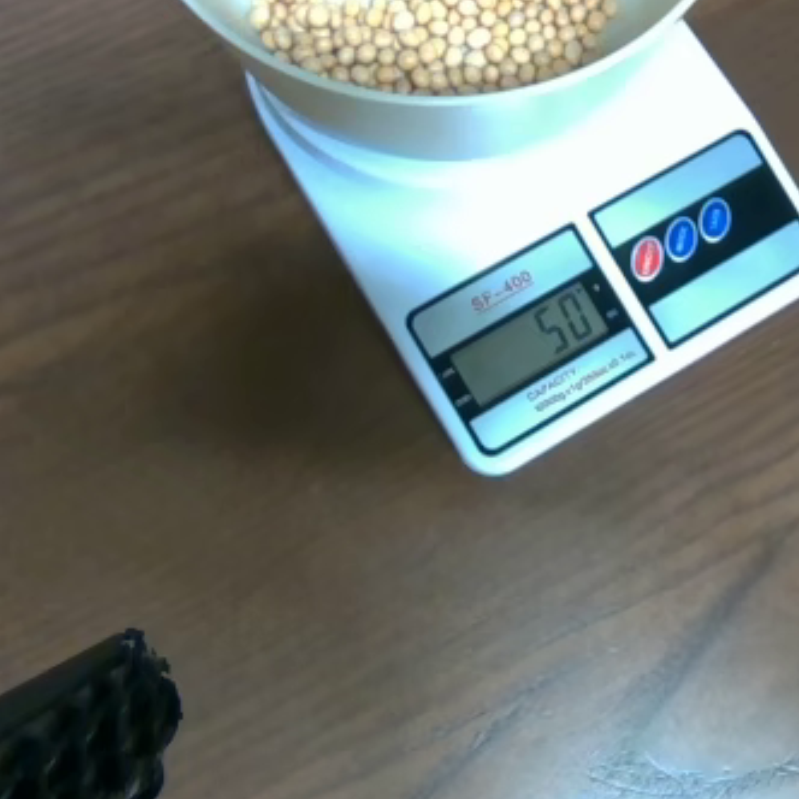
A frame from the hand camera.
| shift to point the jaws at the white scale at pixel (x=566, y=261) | right: 0.7 in and up: 0.0 in |
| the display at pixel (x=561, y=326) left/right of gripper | right |
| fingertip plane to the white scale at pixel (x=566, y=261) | 7.7 in |
